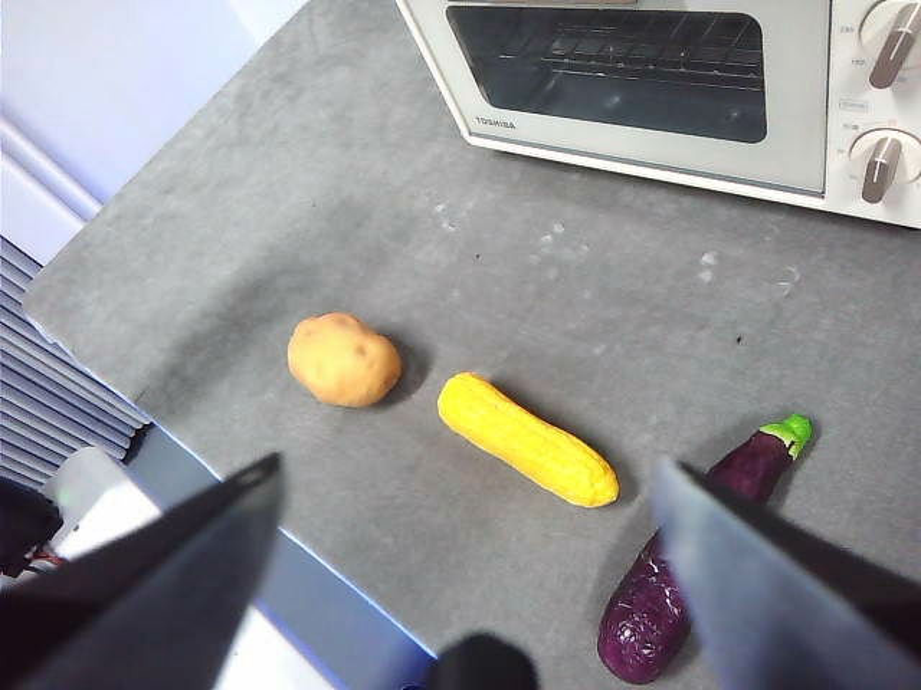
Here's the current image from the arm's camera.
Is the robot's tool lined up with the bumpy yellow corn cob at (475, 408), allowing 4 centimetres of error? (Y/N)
N.

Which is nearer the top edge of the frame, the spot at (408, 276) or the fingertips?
The spot at (408, 276).

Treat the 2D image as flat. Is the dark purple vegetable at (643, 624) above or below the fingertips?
Below.

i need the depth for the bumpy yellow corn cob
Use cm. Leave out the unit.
40.3

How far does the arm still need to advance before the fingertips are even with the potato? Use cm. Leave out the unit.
29.4

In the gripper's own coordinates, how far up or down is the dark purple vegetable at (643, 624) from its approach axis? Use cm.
15.8 down

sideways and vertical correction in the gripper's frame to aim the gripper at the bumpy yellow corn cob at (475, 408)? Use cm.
0.3 right / 11.2 down

